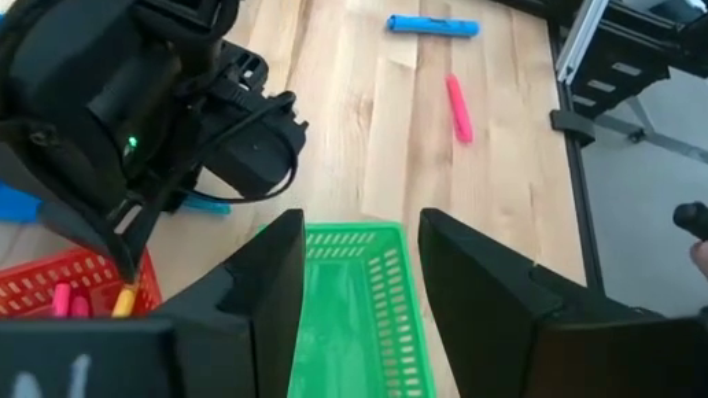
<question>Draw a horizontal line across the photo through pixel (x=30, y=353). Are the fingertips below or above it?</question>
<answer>above</answer>
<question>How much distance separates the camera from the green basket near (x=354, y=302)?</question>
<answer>360 mm</answer>
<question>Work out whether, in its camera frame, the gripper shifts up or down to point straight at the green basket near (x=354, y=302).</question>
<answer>down</answer>
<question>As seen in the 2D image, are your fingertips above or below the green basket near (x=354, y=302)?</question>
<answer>above</answer>
